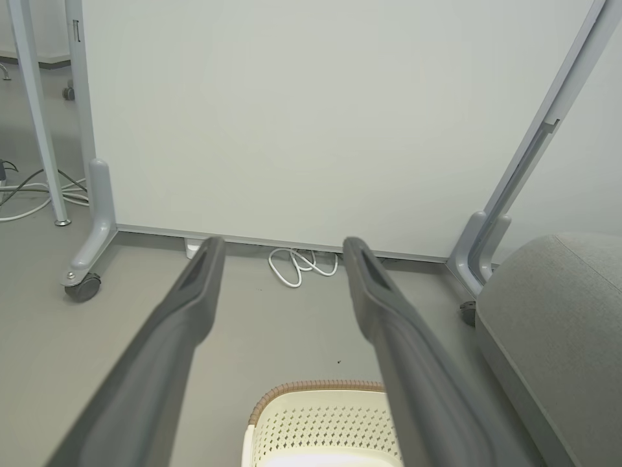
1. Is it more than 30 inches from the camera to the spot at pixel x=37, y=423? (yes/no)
No.
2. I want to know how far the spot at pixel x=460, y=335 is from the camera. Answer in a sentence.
The camera is separated from the spot at pixel x=460, y=335 by 31.6 inches.
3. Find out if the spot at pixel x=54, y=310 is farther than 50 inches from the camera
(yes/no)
No.
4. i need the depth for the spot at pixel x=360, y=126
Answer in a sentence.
From where the picture was taken, the spot at pixel x=360, y=126 is about 27.3 inches away.
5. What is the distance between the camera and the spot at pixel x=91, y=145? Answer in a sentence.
Along the camera's viewing axis, the spot at pixel x=91, y=145 is 25.3 inches out.
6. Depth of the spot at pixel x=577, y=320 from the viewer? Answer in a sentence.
The camera is separated from the spot at pixel x=577, y=320 by 19.4 inches.
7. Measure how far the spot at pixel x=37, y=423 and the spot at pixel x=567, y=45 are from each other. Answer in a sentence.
The spot at pixel x=37, y=423 and the spot at pixel x=567, y=45 are 46.9 inches apart.
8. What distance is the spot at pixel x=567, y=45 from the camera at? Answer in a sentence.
The distance between the lens and the spot at pixel x=567, y=45 is 25.5 inches.
